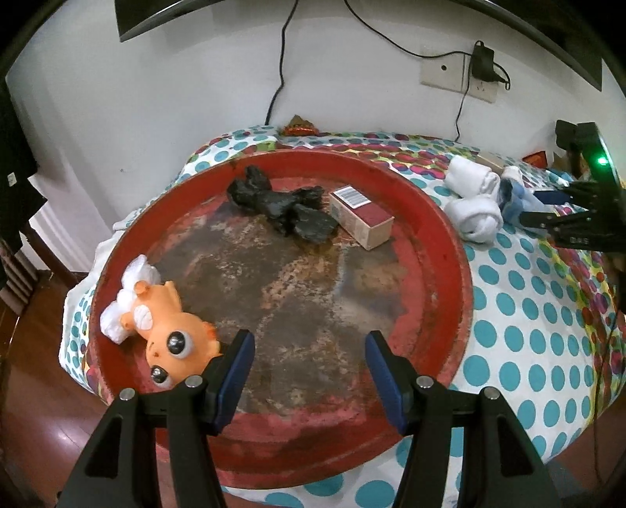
### Let me know the length of the small brown box at 362,217. (in centimetres) A rough figure will do.
7 centimetres

### Let me check the distance from the worn red round tray at 309,419 to the small brown box at 362,217. (in centimetres) A rough figure will do.
16 centimetres

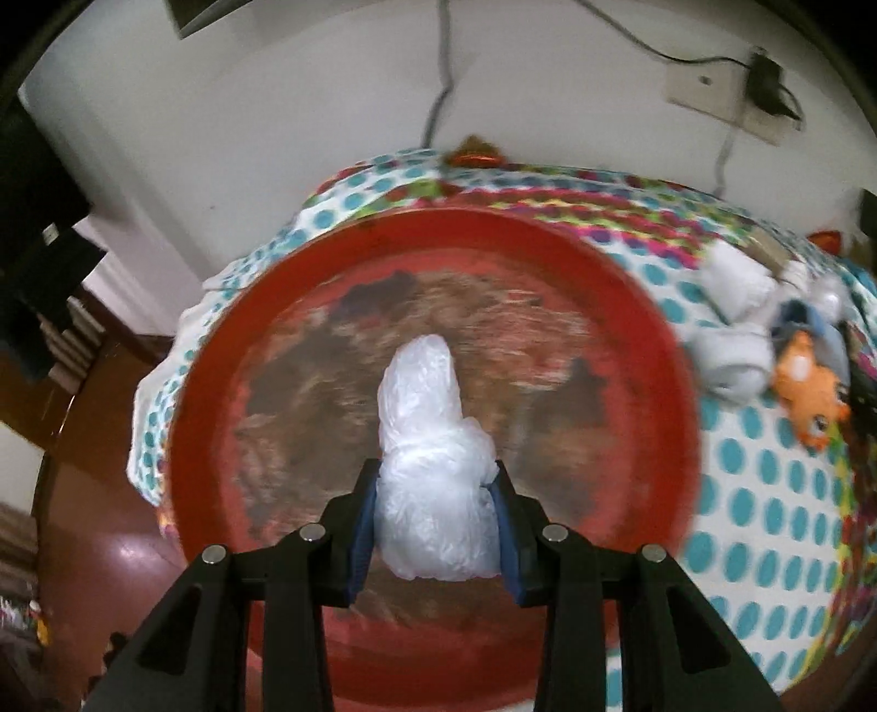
### Let me check the distance from the red tray at 574,372 to the white bag at 433,510. (in centimetres) A rough figure will do.
14 centimetres

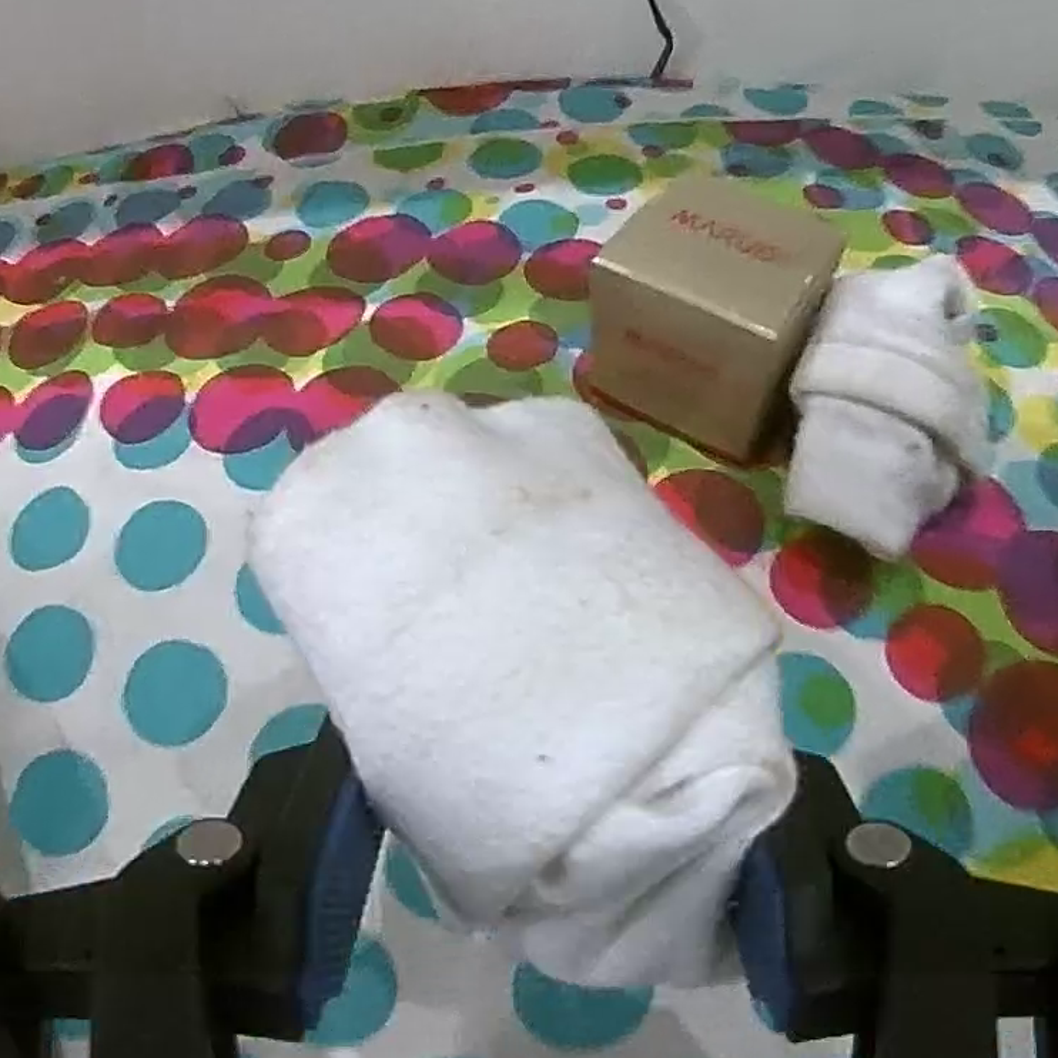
### Let me check the distance from the small beige box at 702,297 to the white towel at 543,676. (in centimetres) A rough figure will do.
11 centimetres

